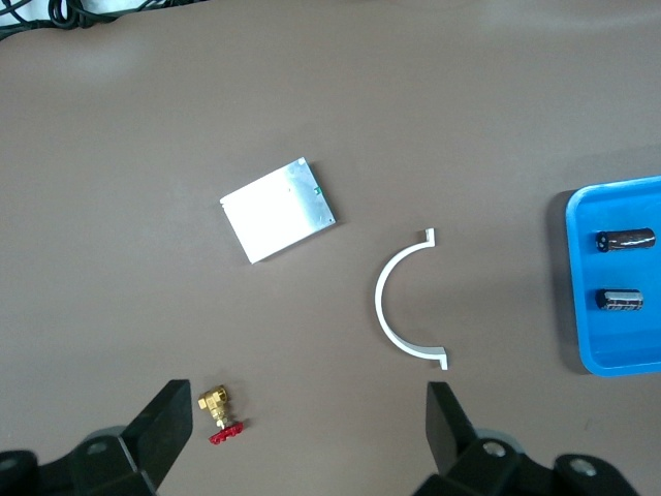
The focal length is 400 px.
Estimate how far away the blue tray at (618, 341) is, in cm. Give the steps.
Physical size ≈ 26.0 cm
Edges: (613, 183), (613, 375)
Size in the image = 375 - 183 = 192 px
Distance = focal length * physical size / size in the image = 400 * 26.0 / 192 = 54.2 cm
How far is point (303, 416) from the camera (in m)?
0.60
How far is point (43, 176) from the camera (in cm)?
59.7
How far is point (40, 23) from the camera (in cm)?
57.9
